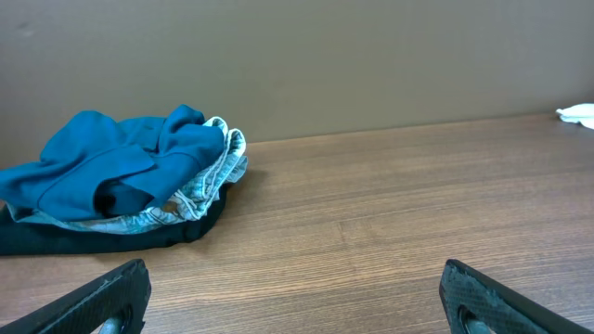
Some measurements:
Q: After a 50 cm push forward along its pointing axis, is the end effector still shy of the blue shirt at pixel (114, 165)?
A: No.
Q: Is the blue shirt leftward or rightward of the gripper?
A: Left.
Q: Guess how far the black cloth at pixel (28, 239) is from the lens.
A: Approx. 37.0 cm.
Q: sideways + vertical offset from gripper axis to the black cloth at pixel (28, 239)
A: Left by 33.4 cm; down by 17.1 cm.
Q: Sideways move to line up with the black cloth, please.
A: Left by 33.4 cm.
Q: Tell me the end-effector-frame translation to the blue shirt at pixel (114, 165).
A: Left by 20.4 cm; down by 7.2 cm; forward by 22.9 cm.
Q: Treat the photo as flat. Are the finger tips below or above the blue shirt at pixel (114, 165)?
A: Below.
